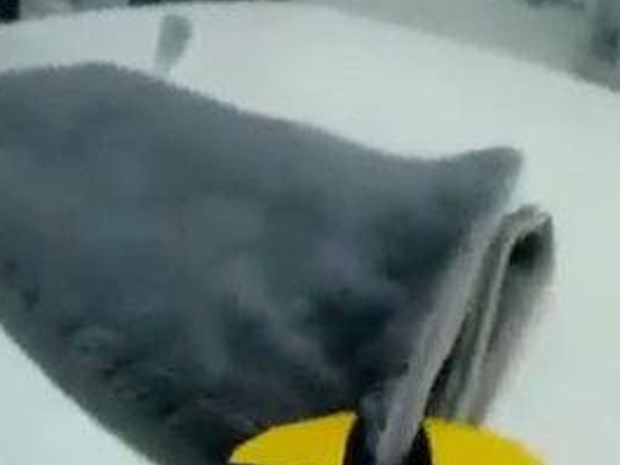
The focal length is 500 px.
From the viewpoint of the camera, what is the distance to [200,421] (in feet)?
0.420

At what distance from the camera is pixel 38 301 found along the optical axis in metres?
0.158

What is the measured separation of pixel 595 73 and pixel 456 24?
3.429 ft

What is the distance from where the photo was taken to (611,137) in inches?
20.05

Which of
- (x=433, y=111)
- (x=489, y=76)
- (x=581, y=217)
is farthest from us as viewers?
(x=489, y=76)

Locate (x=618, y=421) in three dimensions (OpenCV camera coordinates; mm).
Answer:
(112, 74, 151)

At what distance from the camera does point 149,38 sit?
1.999 ft

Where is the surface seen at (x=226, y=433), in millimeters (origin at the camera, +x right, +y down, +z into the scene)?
(-23, 53, 125)

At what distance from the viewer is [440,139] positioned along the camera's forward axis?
0.396m

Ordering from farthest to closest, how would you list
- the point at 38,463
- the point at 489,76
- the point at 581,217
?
1. the point at 489,76
2. the point at 581,217
3. the point at 38,463

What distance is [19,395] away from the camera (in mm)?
137

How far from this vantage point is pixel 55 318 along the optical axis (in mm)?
153

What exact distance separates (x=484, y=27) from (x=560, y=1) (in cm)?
51.3

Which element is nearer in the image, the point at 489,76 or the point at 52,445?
the point at 52,445

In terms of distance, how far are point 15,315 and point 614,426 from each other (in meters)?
0.222

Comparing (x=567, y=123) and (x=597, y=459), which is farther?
(x=567, y=123)

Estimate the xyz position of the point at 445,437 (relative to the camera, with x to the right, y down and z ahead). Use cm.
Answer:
(2.7, 4.4, 9.7)

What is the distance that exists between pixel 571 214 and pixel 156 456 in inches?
11.55

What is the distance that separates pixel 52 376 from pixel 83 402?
1.6 cm

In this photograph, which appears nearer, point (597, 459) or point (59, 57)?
point (597, 459)

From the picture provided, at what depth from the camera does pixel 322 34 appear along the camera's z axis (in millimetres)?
788

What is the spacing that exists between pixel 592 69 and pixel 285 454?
263.5 centimetres

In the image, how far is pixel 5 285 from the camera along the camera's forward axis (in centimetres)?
16.5
